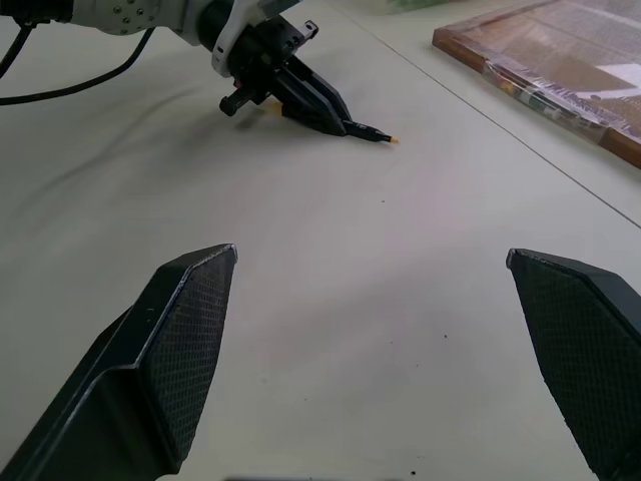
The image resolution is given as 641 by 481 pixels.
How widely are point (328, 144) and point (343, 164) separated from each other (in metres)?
0.030

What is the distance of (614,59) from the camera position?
405 millimetres

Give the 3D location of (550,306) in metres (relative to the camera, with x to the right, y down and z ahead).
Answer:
(0.051, 0.014, 0.084)

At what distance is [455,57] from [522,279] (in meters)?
0.405

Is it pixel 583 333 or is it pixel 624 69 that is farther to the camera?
pixel 624 69

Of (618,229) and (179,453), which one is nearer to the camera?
(179,453)

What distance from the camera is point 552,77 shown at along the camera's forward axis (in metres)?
0.380

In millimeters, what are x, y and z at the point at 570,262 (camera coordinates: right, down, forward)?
(55, 5, 84)

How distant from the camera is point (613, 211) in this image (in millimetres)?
284

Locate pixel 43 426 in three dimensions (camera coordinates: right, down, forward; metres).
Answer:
(-0.036, 0.025, 0.051)

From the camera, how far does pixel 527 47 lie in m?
0.423

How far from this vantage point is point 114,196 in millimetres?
313

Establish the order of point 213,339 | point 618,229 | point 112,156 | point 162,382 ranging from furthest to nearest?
1. point 112,156
2. point 618,229
3. point 213,339
4. point 162,382

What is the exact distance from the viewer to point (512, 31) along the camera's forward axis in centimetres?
44.6

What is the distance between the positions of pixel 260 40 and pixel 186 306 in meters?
0.299

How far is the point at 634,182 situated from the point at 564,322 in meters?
0.301

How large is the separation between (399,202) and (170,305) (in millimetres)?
250

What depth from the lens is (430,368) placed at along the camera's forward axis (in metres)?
0.204

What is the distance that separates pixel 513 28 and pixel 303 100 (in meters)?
0.291

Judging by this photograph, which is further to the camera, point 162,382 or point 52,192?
point 52,192

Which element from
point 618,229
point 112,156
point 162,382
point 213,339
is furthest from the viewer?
point 112,156

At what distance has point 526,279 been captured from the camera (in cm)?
9.6

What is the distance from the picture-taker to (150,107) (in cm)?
38.9
